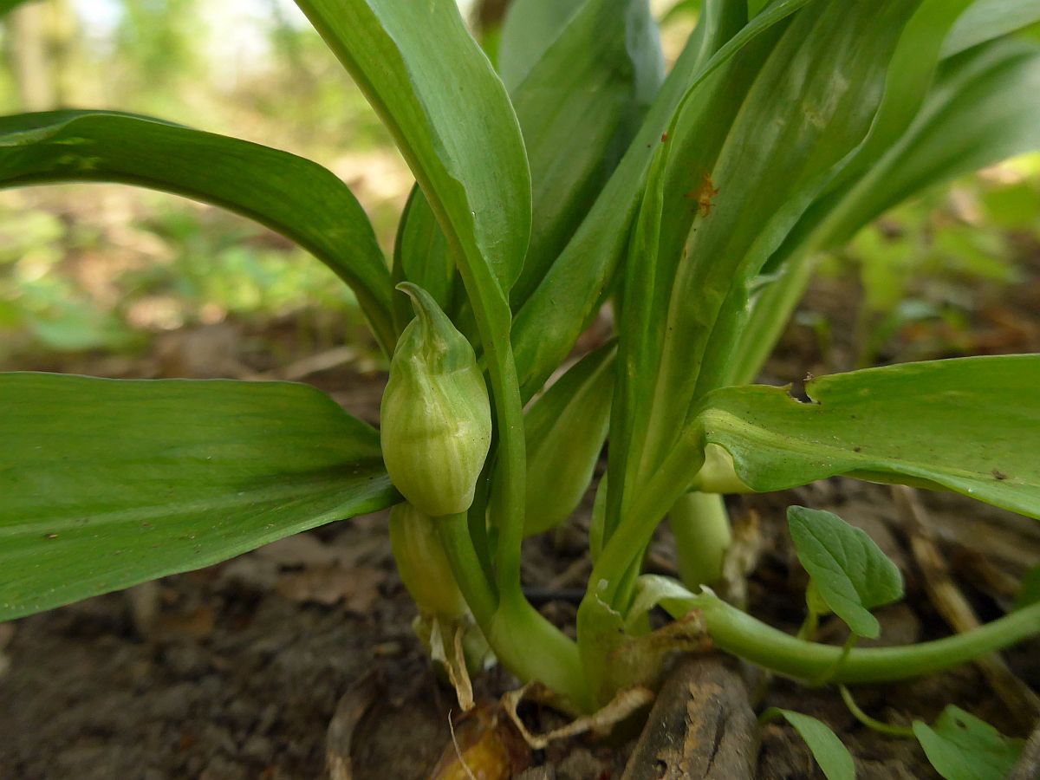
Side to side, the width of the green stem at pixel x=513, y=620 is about 7 mm.
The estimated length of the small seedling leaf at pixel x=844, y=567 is 17 mm.
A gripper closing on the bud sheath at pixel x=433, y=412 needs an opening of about 11 mm.
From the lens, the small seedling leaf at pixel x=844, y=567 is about 118 mm away.
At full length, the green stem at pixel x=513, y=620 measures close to 30 mm.
